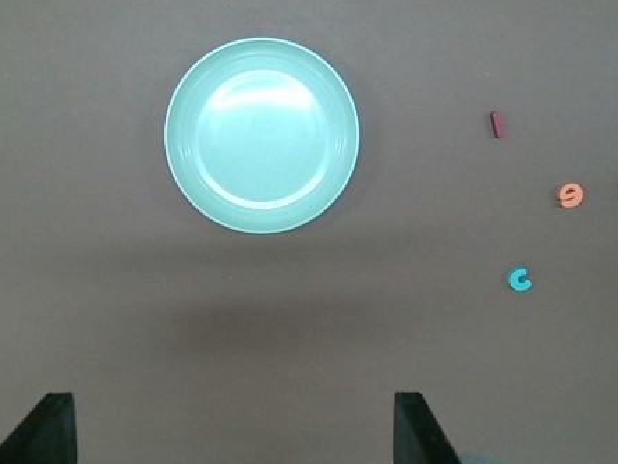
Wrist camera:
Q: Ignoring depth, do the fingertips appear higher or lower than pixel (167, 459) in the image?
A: higher
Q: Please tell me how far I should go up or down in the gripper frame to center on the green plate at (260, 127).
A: up 102 mm
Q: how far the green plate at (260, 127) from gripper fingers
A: 424 mm
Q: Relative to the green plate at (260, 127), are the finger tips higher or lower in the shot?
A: lower
